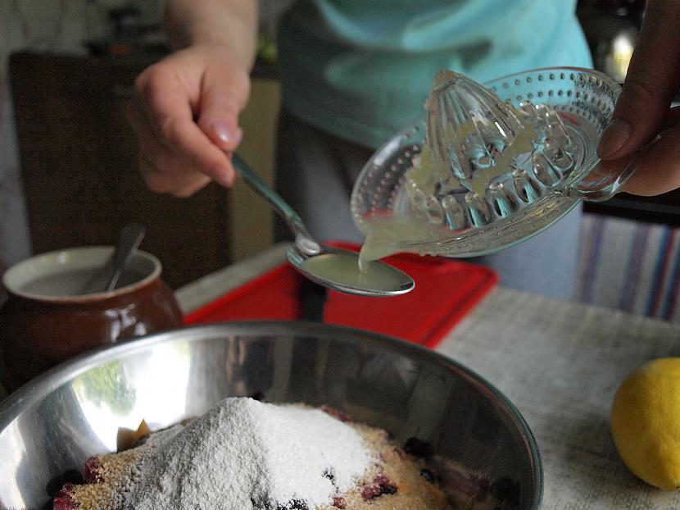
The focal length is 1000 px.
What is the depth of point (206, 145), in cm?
50.5
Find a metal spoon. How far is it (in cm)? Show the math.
Position in the image: (327, 257)
Opposite edges: (232, 161), (397, 294)
Size in the image = √((397 - 232)² + (294 - 161)²) = 212 px
Physical size ≈ 10.1 cm
Depth = focal length · physical size / size in the image = 1000 · 10.1 / 212 = 47.6 cm
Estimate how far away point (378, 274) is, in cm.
46.7
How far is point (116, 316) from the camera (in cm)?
46.3
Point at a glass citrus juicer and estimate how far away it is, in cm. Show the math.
Position in the image: (488, 164)
Opposite edges: (355, 223), (618, 93)
Size in the image = √((618 - 355)² + (223 - 93)²) = 293 px
Physical size ≈ 14.1 cm
Depth = focal length · physical size / size in the image = 1000 · 14.1 / 293 = 48.1 cm
